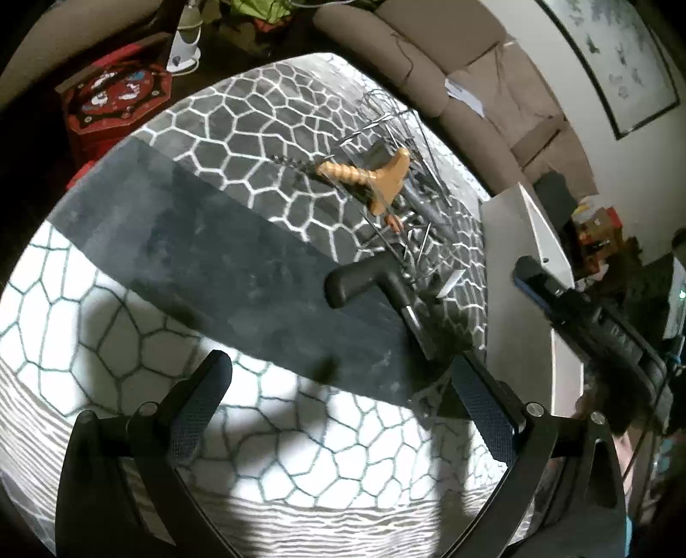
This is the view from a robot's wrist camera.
From the camera, how far is the honeycomb-patterned cloth @ x=129, y=326? 11.2 centimeters.
Do you think the spot at x=333, y=389 or the spot at x=367, y=120 is closer to the camera? the spot at x=333, y=389
What's the z-distance of the spot at x=315, y=492 from the camera? 13.8 centimeters.
